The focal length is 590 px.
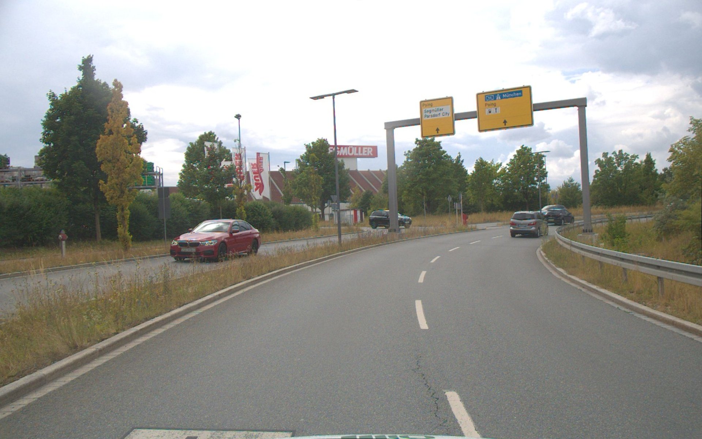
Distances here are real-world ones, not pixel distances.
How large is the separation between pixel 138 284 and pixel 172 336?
3.19 meters

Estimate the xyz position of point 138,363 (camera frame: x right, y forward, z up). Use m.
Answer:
(-2.29, 6.17, -1.47)

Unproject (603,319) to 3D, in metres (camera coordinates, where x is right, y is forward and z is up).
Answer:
(3.82, 9.15, -1.53)

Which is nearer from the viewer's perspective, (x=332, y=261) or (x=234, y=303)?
(x=234, y=303)

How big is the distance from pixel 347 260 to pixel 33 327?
1286 centimetres

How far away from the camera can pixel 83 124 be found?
31.2 metres

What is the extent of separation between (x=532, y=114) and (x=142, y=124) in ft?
71.1

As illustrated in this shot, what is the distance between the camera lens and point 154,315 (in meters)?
8.69

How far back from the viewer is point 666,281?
1081 cm

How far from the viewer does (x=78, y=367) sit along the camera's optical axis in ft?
19.4

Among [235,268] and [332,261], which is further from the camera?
[332,261]

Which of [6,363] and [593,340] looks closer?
[6,363]

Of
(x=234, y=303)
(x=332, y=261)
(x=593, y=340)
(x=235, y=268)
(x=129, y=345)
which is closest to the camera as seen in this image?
(x=129, y=345)

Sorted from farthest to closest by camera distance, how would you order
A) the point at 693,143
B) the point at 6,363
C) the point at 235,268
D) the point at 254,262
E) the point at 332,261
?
the point at 693,143, the point at 332,261, the point at 254,262, the point at 235,268, the point at 6,363

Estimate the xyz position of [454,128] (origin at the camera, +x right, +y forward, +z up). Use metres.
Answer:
(5.57, 33.56, 4.71)

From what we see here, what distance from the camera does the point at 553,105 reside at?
31.6 meters

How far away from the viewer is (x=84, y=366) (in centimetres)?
598

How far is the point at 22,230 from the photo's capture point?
27.6 m

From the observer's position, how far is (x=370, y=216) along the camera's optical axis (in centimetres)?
6798

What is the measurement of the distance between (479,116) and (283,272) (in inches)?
798

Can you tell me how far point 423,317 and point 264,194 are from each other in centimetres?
4740

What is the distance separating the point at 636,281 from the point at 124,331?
963cm

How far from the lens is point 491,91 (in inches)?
1284
